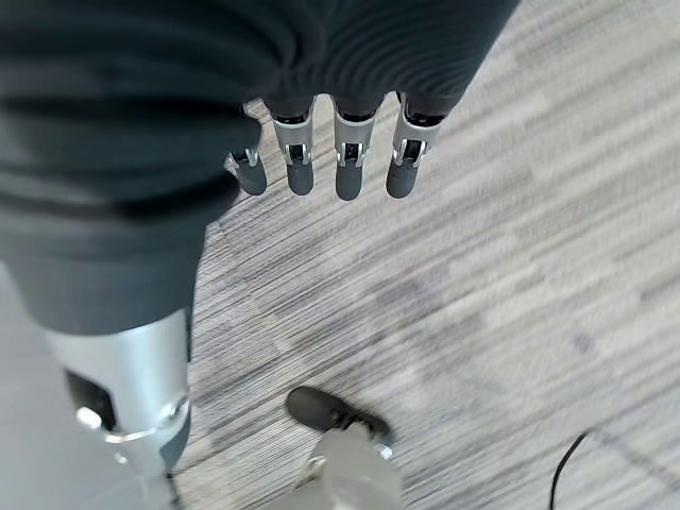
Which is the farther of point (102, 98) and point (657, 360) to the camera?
point (657, 360)

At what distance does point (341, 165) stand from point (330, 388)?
484 millimetres

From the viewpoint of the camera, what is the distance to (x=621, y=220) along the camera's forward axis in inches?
21.27

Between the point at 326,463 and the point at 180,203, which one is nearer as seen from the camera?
the point at 180,203

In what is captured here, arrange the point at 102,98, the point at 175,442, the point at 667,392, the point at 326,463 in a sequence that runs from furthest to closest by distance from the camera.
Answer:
the point at 667,392 → the point at 326,463 → the point at 175,442 → the point at 102,98

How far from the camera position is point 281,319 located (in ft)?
2.036

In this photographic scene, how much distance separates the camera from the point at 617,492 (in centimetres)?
49.8

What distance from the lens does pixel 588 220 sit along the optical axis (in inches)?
21.60

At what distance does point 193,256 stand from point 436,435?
598 mm

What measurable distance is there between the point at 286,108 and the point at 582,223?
61.1 cm

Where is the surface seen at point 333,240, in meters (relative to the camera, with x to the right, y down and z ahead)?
(0.017, -0.057, 0.624)

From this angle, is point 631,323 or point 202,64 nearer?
point 202,64

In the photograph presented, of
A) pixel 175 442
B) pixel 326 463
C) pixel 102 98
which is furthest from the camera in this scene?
pixel 326 463

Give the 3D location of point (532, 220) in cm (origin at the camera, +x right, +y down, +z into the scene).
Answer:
(35.1, -8.5, 56.4)

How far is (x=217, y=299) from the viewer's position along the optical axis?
2.129 feet

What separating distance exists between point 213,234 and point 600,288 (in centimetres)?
68.4

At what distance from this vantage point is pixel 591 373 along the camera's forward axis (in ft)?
1.717

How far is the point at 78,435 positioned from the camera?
488mm

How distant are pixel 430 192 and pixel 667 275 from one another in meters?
0.385

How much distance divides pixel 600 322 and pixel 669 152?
0.993 ft

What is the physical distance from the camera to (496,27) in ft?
0.235

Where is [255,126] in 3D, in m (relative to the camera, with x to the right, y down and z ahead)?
(-0.013, -0.028, 0.065)

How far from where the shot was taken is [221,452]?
607 millimetres
